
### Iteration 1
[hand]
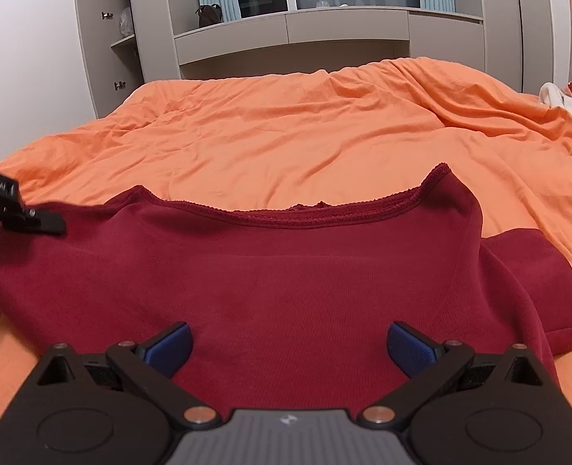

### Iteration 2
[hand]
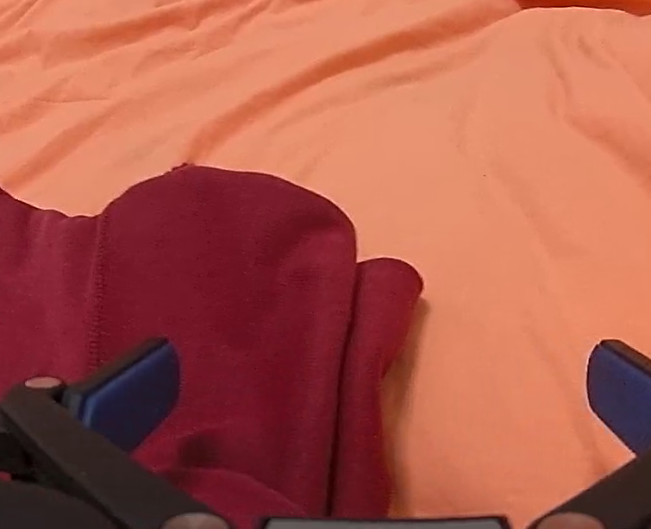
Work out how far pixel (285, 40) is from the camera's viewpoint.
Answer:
Around 52.7 centimeters
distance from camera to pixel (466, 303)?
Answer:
Around 24.8 centimeters
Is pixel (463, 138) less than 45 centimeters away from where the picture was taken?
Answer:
Yep
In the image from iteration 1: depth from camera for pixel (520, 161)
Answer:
Around 38.5 centimeters
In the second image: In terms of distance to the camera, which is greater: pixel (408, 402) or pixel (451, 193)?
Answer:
Pixel (451, 193)
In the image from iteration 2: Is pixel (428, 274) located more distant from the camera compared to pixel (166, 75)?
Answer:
Nope
